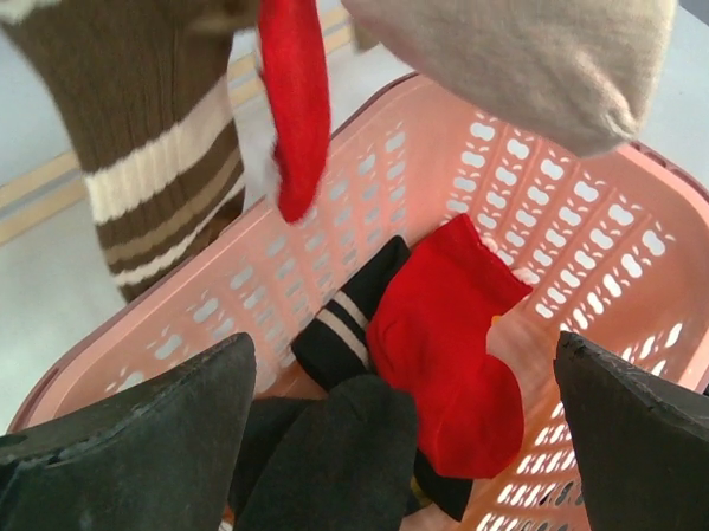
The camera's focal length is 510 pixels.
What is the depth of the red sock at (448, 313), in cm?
33.8
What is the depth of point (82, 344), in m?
0.196
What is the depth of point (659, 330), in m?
0.265
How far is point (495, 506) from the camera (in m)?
0.312
